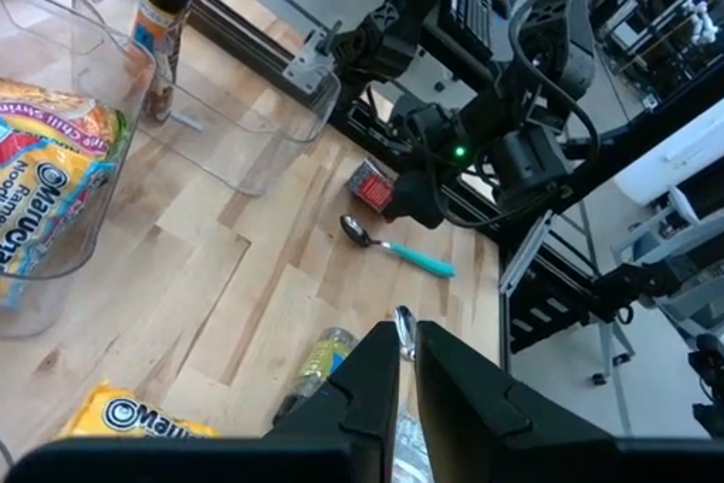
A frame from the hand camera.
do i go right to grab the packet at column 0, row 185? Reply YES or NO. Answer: NO.
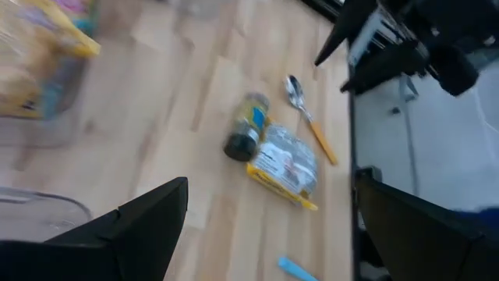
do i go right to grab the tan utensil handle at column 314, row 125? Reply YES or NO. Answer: YES.
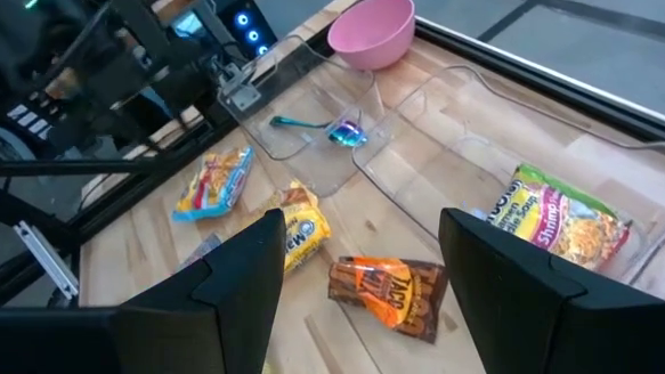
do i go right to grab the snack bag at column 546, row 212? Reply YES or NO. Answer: YES.
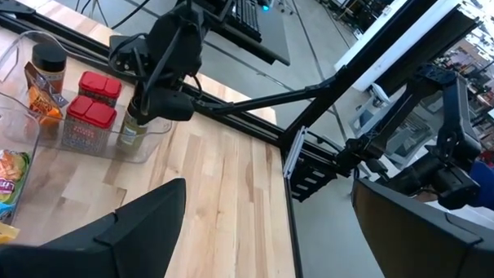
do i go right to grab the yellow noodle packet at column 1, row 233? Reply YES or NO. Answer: NO.
